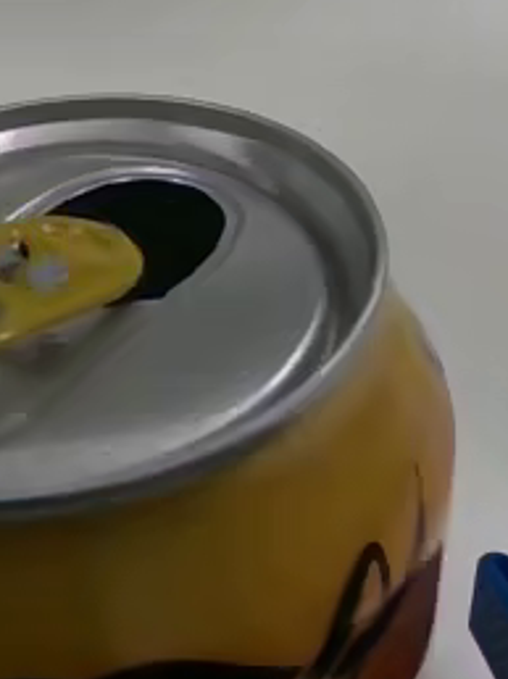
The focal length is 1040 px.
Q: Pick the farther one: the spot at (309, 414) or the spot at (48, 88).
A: spot at (48, 88)
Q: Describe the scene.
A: A yellow drink can with a silver top and a yellow pull tab fills much of the view, cut off at the left and bottom edges. It stands against a plain, pale gray-white surface. Part of a blue object shows at the lower right edge.
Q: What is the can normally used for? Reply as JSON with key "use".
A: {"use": "holding a drink"}
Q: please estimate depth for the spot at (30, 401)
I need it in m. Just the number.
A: 0.073
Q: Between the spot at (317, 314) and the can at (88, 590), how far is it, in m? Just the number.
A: 0.027
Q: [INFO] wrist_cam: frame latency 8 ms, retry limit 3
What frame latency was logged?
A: The logged frame latency was 8 ms.
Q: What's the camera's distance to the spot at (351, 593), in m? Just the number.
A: 0.077
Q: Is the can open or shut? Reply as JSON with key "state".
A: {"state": "open"}
